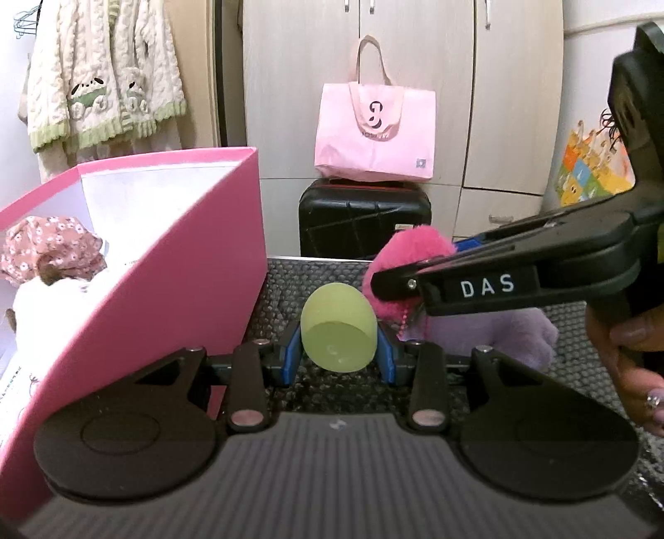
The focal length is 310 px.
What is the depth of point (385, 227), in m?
0.790
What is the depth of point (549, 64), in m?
0.688
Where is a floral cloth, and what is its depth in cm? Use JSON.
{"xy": [70, 248], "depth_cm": 14.7}
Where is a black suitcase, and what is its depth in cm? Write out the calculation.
Position in the image: (349, 219)
Endpoints: (298, 217), (430, 223)
Span in pixels = sqrt((430 - 298)**2 + (223 - 217)**2) = 132 px
Real span ~ 34.7 cm
Depth = focal length * real span / span in pixels = 310 * 34.7 / 132 = 81.5 cm
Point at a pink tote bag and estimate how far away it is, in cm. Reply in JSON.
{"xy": [377, 132], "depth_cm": 76.7}
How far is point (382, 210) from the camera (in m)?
0.773
